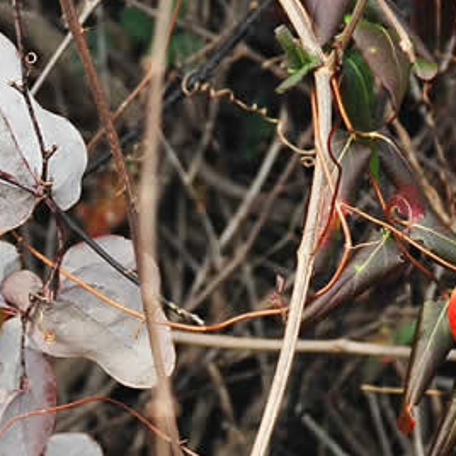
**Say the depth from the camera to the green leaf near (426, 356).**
20.7 inches

